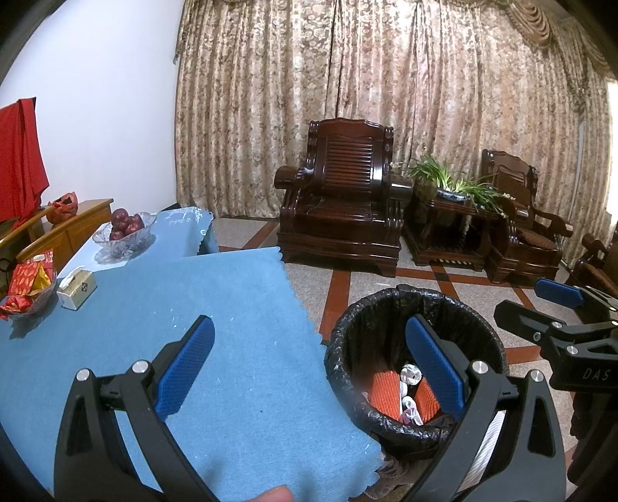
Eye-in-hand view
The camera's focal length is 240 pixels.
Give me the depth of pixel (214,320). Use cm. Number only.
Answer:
43.2
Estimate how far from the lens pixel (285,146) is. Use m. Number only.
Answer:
2.108
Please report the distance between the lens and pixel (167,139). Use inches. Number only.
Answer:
80.4
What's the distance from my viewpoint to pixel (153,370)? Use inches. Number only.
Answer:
2.3
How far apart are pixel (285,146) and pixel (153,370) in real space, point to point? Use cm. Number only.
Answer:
231.5
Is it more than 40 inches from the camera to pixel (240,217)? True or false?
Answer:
true
